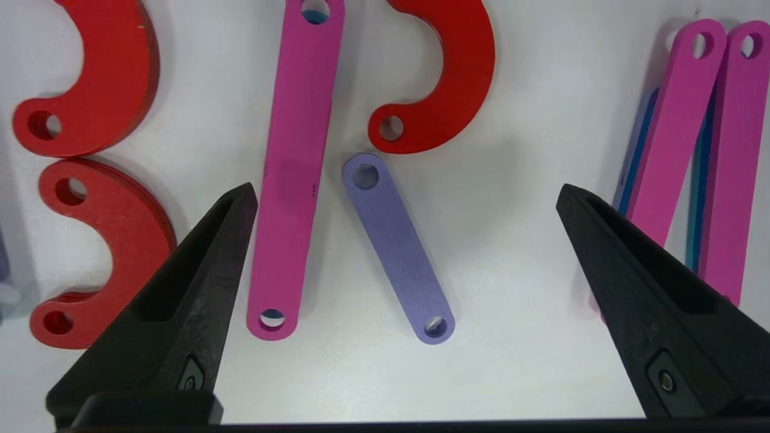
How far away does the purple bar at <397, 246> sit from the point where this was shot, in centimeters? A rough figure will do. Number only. 15
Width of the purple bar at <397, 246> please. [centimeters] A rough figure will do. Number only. 2
